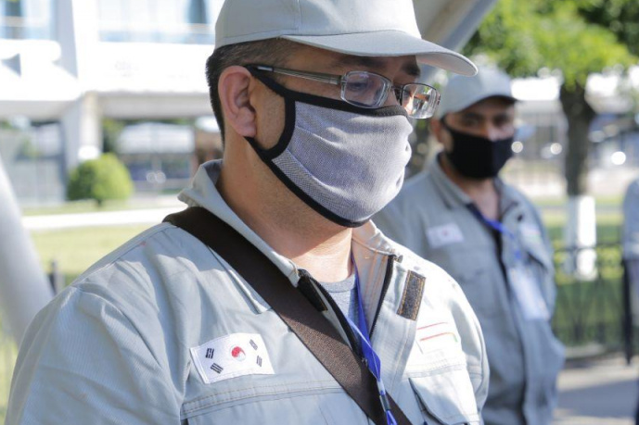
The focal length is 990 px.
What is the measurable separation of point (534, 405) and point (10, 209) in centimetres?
214

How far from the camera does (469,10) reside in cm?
348

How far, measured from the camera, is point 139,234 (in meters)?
1.89

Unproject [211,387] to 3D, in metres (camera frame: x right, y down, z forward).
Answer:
(-0.18, 0.29, 1.64)

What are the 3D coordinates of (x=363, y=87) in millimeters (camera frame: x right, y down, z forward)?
(84, -241, 1914)

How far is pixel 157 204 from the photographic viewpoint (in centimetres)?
3922

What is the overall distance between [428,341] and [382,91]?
0.52m

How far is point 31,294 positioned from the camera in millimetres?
3365

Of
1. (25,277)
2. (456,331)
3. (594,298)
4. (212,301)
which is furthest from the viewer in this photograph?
(594,298)

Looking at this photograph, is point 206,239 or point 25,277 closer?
point 206,239

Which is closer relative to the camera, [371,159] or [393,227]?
[371,159]

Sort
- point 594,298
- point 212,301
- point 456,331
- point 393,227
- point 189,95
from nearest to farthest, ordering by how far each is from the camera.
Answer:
point 212,301 → point 456,331 → point 393,227 → point 594,298 → point 189,95

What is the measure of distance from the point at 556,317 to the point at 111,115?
32252 mm

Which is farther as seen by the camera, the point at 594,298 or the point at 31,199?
the point at 31,199

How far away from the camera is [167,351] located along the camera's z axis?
1635mm

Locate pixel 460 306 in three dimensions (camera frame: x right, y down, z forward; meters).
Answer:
(0.31, 0.21, 2.21)

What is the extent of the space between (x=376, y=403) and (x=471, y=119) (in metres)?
2.70

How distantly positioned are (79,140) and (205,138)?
1308 inches

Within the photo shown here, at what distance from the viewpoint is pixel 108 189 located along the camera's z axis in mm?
36483

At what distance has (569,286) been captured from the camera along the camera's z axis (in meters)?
12.1

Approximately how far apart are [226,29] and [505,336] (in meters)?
2.40

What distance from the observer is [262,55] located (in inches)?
73.6

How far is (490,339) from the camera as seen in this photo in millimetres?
3934
